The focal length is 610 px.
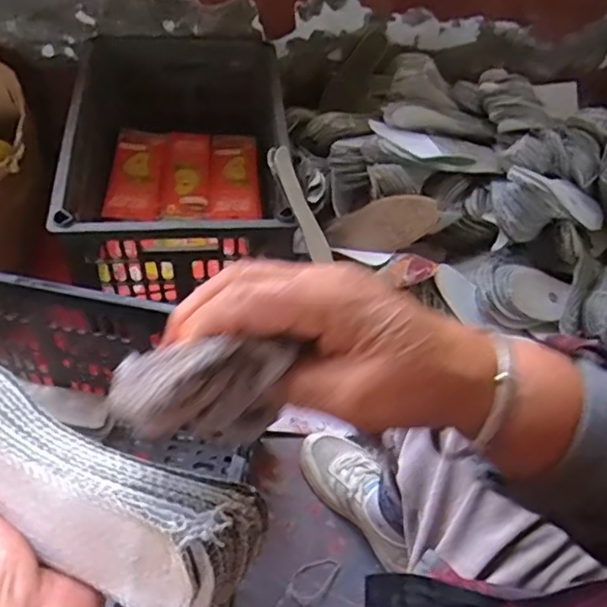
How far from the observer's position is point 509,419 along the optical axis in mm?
260

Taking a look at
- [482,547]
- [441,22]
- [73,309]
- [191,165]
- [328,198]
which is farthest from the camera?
[441,22]

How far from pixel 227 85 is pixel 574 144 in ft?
2.31

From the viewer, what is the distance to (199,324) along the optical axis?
0.24m

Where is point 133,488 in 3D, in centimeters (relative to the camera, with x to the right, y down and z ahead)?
(-7.9, 8.6, 28.2)

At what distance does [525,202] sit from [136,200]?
68.8cm

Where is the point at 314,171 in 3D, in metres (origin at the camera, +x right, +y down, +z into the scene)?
(0.018, -0.220, 1.017)

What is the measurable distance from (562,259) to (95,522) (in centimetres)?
82.0

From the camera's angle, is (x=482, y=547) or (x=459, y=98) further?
(x=459, y=98)

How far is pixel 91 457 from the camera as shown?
295 millimetres

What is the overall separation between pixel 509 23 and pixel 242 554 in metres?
1.48

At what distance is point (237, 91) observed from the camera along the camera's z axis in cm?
128.7

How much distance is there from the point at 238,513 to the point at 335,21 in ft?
3.90

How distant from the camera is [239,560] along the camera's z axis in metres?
0.28

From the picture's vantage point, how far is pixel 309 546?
2.763ft

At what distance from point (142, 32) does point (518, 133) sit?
71.8cm

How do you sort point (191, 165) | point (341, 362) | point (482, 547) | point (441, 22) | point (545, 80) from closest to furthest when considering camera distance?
1. point (341, 362)
2. point (482, 547)
3. point (191, 165)
4. point (441, 22)
5. point (545, 80)

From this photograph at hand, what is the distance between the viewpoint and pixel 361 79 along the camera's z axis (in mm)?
1352

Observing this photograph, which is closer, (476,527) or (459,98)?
(476,527)

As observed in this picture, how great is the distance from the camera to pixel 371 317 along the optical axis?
0.776ft

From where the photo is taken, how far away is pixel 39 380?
0.91 meters

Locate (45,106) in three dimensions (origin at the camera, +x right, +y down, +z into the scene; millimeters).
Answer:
(-505, -385, 1188)
